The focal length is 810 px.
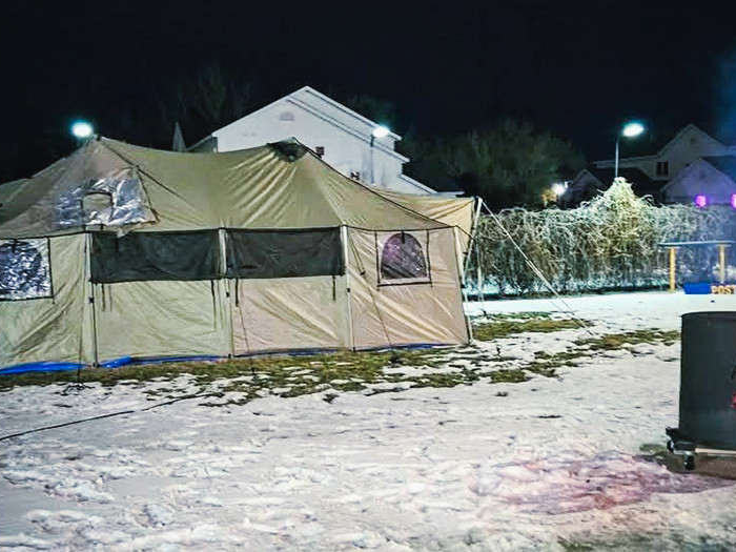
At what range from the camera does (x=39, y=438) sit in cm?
701

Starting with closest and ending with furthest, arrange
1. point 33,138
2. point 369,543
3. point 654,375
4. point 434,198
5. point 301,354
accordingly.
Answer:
point 369,543 → point 654,375 → point 301,354 → point 434,198 → point 33,138

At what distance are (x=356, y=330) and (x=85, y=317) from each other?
366 centimetres

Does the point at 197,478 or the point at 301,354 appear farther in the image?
the point at 301,354

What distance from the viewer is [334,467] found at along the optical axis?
597 centimetres

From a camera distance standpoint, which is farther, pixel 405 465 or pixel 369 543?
pixel 405 465

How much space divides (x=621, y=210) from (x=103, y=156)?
1447cm

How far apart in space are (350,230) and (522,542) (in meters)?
7.36

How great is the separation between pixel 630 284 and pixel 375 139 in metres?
15.6

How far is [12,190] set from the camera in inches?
481

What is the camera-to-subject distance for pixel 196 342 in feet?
36.1

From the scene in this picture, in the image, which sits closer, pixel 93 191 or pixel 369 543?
pixel 369 543

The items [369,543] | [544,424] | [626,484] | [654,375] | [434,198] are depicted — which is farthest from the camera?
[434,198]

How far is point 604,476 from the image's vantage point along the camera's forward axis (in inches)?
221

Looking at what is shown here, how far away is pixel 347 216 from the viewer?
11807mm

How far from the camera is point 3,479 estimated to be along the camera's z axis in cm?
581

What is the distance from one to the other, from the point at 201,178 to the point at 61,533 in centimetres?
777

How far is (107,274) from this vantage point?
35.0 feet

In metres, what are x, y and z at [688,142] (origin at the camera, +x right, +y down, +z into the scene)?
(22.19, -9.26, 56.04)

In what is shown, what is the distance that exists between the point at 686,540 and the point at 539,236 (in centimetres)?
1650

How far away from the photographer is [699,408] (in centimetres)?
575

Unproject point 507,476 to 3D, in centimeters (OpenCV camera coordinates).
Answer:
(97, 140, 563)

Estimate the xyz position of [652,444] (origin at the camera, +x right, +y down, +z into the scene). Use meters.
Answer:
(2.26, 1.34, 6.43)
